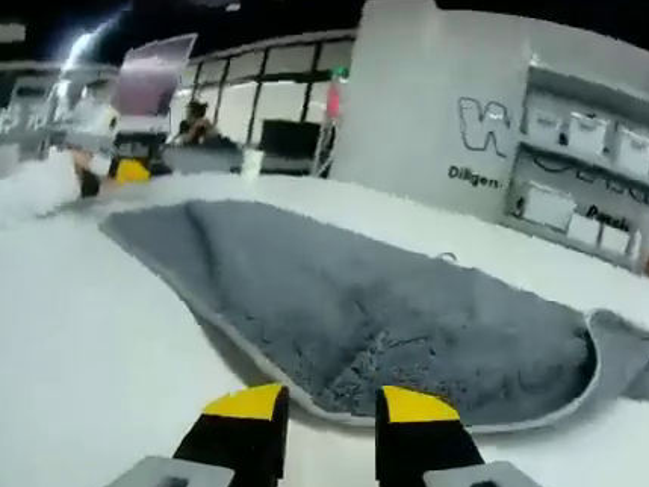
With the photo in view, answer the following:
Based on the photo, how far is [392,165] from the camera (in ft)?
9.40

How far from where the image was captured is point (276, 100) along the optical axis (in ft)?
14.06

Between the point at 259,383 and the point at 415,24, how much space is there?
324.7 centimetres

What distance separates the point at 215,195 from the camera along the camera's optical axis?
2.071 feet

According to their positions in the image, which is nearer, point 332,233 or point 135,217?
point 135,217

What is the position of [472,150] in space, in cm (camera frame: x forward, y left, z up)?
(248.3, -128.5, 80.4)

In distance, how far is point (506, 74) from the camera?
217.4 centimetres

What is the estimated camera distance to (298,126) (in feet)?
12.72

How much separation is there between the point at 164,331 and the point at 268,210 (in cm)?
37.1

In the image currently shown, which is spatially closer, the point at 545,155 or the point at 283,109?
the point at 545,155

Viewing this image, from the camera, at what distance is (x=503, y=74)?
86.27 inches

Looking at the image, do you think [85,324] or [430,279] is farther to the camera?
[430,279]

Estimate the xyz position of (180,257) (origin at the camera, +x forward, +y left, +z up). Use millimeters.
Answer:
(284, 137, -14)

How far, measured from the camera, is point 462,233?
2.318ft

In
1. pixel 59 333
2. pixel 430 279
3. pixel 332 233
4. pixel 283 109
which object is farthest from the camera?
pixel 283 109

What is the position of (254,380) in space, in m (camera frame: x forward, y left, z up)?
(0.156, 0.037, -0.073)

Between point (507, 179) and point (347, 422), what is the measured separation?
2.73 meters

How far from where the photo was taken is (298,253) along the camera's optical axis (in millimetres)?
351

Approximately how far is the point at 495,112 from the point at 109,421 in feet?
9.71

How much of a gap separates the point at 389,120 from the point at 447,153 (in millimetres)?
615

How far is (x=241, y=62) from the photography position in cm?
460.5

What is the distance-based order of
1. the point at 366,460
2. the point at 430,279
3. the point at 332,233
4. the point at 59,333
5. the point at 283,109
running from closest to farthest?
the point at 366,460 < the point at 59,333 < the point at 430,279 < the point at 332,233 < the point at 283,109

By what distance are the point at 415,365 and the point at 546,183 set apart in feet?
8.86
